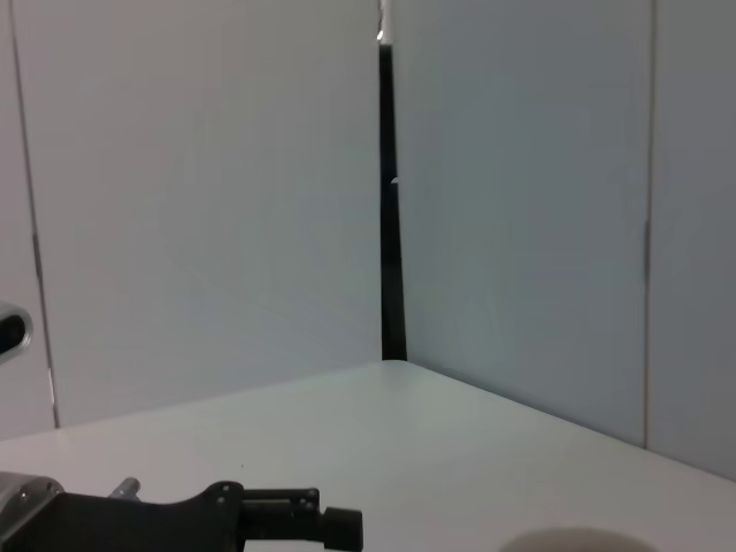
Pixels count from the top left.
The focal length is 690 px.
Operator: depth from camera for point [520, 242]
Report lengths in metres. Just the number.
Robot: 0.722
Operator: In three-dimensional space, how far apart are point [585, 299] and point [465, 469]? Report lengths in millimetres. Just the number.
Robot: 198
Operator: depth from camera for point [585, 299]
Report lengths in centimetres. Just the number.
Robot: 65.4
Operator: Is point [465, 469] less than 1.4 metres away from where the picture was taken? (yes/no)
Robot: Yes
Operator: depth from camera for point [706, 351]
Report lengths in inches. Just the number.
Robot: 21.7
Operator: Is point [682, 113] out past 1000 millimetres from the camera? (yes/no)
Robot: No
